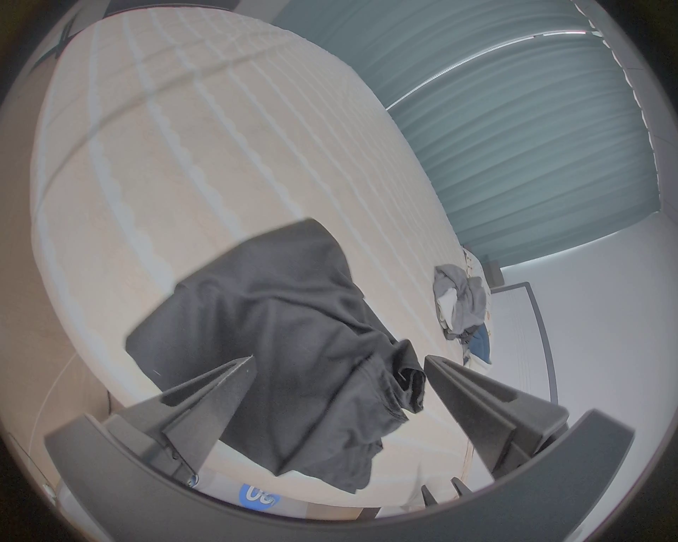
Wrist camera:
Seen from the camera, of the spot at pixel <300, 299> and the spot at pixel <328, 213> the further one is the spot at pixel <328, 213>.
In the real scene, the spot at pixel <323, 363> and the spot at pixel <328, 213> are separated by 19.2 centimetres, point to point.
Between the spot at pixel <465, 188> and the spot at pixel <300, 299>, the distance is 166.3 centimetres.
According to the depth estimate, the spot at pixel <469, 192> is 123.4 centimetres from the camera.
